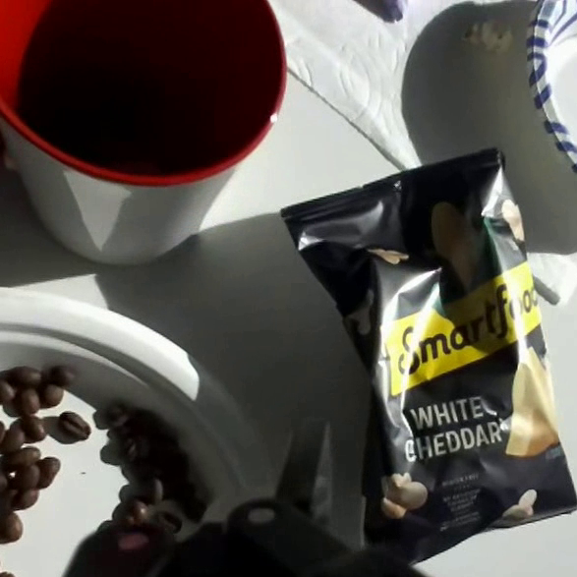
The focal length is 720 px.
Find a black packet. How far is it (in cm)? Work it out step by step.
Location: (444, 358)
Endpoints: (391, 176), (483, 531)
Apparent size = √((483 − 391)² + (531 − 176)²) = 367 px
Physical size ≈ 15.3 cm
Distance from the camera = focal length × physical size / apparent size = 720 × 15.3 / 367 = 30.0 cm
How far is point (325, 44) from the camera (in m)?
0.351
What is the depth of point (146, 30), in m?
0.247
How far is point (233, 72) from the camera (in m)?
0.242
